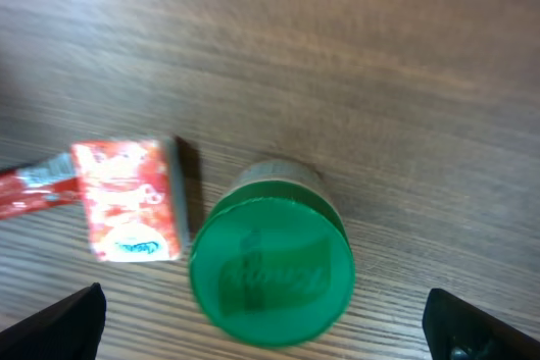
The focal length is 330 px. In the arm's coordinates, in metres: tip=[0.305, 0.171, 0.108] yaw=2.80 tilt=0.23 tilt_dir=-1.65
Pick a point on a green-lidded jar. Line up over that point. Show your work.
Green-lidded jar: at (270, 267)
Spot straight below the gripper: (269, 256)
Error right in the picture ≈ 0.001 m
Error up in the picture ≈ -0.005 m
Picture right, in the arm's axes = (cos(yaw), sin(yaw)) = (cos(2.80), sin(2.80)) = (-0.942, 0.335)
Picture up, in the arm's axes = (-sin(yaw), cos(yaw)) = (-0.335, -0.942)
Move = error right × picture right + error up × picture up = 0.001 × (-0.942, 0.335) + (-0.005) × (-0.335, -0.942) = (0.001, 0.005) m
Goal = tip + move = (0.305, 0.171) + (0.001, 0.005) = (0.306, 0.176) m
Length of the move = √(0.001² + 0.005²) = 0.005 m
Already lined up (within 0.02 m)? 0.005 < 0.02, so yes
